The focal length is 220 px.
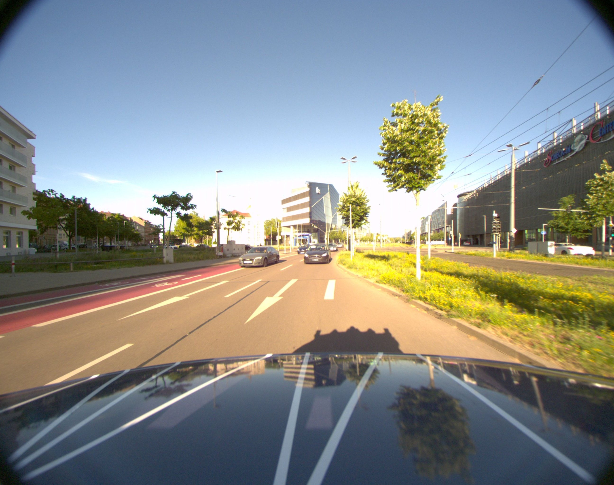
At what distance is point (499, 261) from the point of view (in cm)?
1699

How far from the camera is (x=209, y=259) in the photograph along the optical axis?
2035 centimetres

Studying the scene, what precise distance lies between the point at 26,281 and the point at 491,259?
31.0 metres

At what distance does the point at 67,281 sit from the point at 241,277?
306 inches

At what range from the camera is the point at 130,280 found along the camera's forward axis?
10.9 m

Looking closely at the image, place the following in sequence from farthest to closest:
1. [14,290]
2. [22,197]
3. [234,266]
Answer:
[22,197] → [234,266] → [14,290]

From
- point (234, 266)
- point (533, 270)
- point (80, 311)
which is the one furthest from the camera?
point (234, 266)

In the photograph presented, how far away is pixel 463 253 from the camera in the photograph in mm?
25521

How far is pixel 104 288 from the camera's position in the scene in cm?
908

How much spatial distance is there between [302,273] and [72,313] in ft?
27.8

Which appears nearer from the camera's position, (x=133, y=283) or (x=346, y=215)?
(x=133, y=283)

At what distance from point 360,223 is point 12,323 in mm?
17476

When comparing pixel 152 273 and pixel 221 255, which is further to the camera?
pixel 221 255

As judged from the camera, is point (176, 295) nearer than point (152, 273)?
Yes

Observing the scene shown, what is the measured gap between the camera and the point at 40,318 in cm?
540

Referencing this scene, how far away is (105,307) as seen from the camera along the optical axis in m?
6.19

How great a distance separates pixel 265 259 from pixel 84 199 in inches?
2188

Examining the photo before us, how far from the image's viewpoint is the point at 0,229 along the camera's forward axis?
26831 mm

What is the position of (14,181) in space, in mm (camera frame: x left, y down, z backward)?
(37781, -8068, -27694)

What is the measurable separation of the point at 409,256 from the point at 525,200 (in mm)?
61424

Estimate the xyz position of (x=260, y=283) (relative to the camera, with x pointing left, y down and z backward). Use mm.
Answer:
(2029, 1639, -9176)

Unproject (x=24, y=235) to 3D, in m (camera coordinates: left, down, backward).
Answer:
(41.35, -1.37, -31.43)

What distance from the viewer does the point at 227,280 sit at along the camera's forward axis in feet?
33.6
